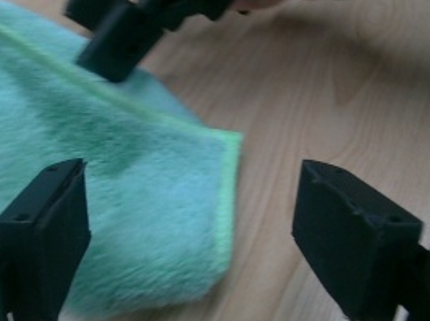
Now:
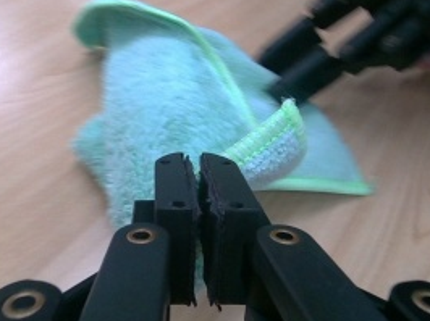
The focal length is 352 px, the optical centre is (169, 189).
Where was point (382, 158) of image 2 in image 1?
[255, 119]
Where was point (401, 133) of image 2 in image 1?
[277, 85]
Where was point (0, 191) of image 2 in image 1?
out of view
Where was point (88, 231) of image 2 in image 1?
out of view
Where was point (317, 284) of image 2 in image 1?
on the gripper
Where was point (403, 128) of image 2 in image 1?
[279, 79]
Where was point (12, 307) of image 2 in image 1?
on the gripper
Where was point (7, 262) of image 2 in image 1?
out of view
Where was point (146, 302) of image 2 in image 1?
on the gripper
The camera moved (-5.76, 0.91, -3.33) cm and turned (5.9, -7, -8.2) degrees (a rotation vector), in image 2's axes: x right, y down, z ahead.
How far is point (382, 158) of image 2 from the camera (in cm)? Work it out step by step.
In image 1: (255, 119)
Lens distortion: small
Without the rotation = (255, 119) rotated by (-5.9, 7, 8.2) degrees = (307, 170)
Shift in x = 307 − 382 = -75 px
Pixels from centre = 307 − 169 = 138 px
Depth = (focal length × move right − pixels from centre × move ahead) ÷ shift = (352 × (-5.76) − 138 × (-3.33)) ÷ (-75) = (-2027.52 − (-459.54)) ÷ (-75) = -1567.98 ÷ (-75) = 20.9 cm
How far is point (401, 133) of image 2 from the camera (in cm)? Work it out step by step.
In image 1: (277, 85)
Lens distortion: small
Without the rotation = (277, 85) rotated by (-5.9, 7, 8.2) degrees = (335, 139)
Shift in x = 335 − 401 = -66 px
Pixels from centre = 335 − 169 = 166 px
Depth = (focal length × move right − pixels from centre × move ahead) ÷ shift = (352 × (-5.76) − 166 × (-3.33)) ÷ (-66) = (-2027.52 − (-552.78)) ÷ (-66) = -1474.74 ÷ (-66) = 22.3 cm
